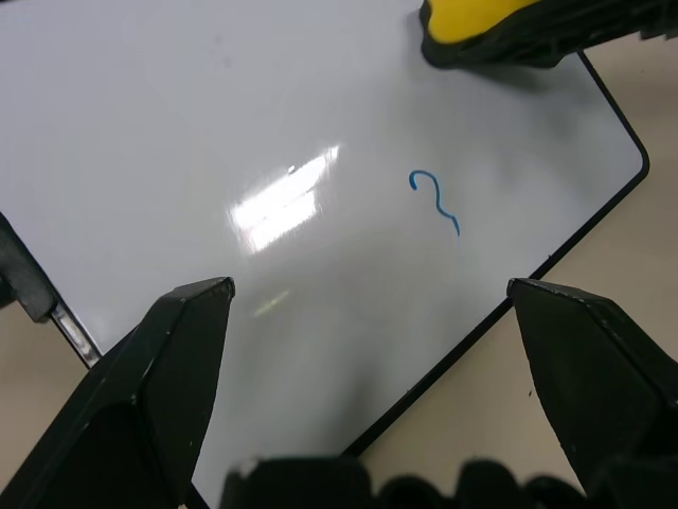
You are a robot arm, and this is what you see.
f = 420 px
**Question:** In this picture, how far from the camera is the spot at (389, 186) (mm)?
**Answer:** 169

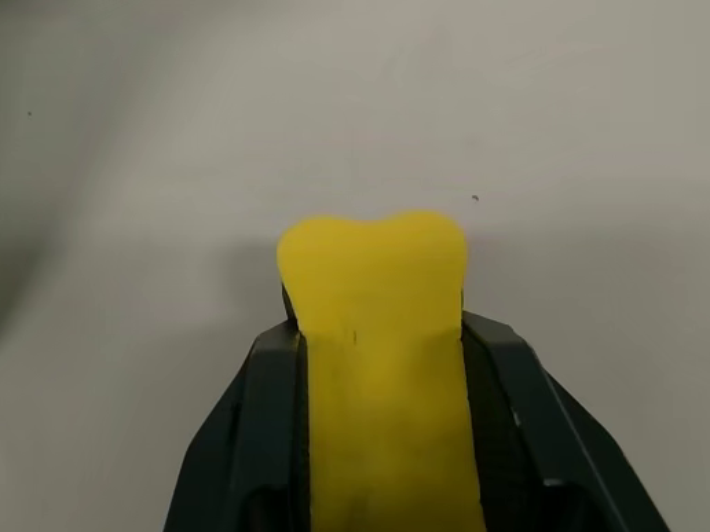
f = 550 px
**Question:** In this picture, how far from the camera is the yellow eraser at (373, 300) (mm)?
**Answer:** 92

